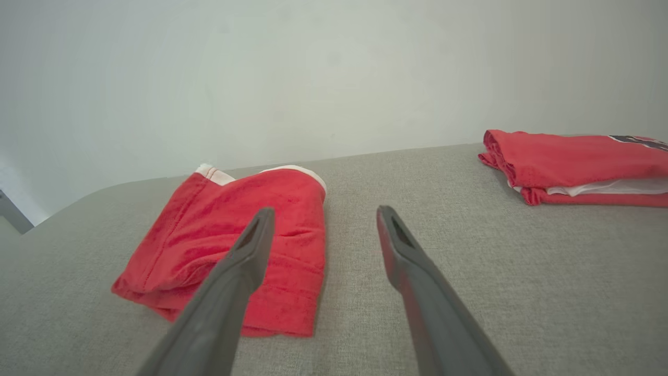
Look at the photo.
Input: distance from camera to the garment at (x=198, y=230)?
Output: 23.4cm.
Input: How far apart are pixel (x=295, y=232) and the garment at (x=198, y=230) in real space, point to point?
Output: 9.3cm.
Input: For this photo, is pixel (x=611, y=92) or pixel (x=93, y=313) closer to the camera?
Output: Pixel (x=93, y=313).
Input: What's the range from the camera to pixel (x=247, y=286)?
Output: 8.2cm.
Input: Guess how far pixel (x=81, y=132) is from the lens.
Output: 70.5cm.
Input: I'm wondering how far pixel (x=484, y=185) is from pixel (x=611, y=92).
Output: 45.7cm.
